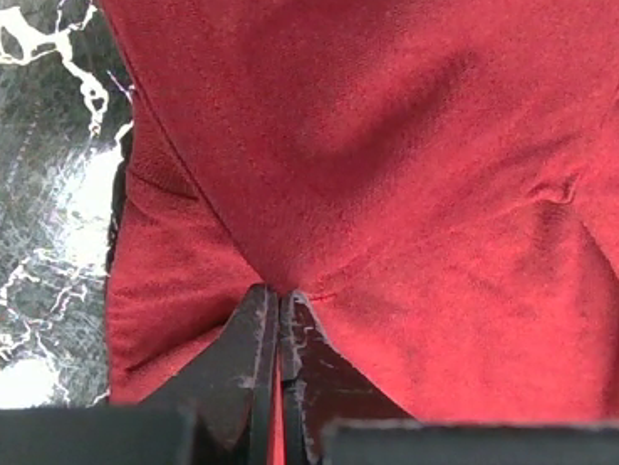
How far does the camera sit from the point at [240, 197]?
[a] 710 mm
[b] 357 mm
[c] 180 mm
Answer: [c]
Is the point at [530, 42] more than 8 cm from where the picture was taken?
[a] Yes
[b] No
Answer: [a]
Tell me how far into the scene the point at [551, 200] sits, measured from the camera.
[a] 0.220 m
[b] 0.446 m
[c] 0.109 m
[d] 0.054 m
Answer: [a]
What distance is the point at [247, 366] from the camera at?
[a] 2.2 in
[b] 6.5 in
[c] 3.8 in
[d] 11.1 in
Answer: [c]
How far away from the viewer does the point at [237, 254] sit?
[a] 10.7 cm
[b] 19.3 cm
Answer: [b]
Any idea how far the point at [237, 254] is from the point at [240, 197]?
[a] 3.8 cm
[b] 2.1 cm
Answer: [b]
